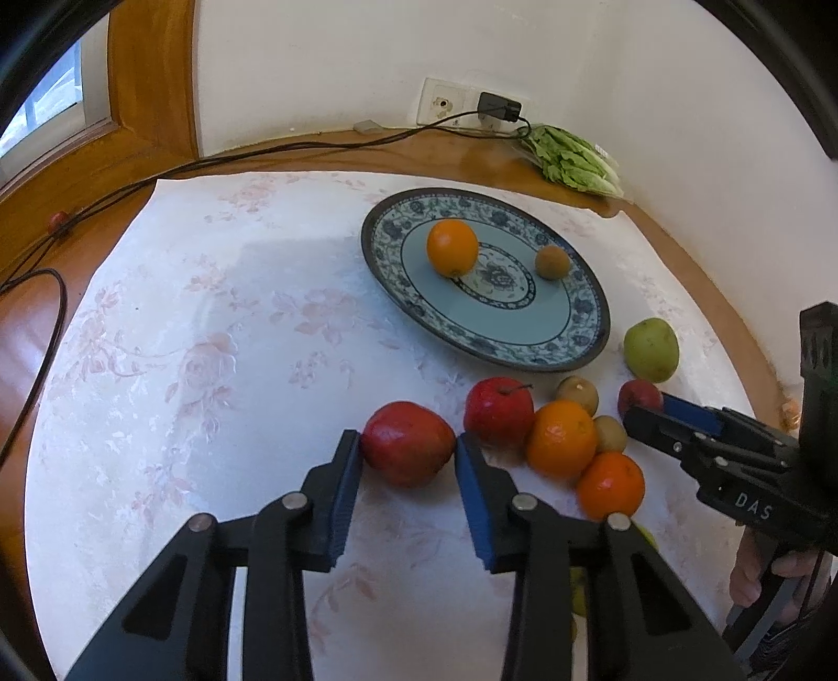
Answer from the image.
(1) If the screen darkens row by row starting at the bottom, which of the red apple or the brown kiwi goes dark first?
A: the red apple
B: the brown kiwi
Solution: A
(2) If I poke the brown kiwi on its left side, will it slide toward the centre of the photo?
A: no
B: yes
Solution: A
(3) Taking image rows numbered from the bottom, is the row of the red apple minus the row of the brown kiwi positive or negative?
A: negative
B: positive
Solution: A
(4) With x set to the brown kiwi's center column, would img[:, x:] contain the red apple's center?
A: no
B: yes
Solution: A
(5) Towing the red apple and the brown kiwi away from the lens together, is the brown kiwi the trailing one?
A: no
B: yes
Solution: A
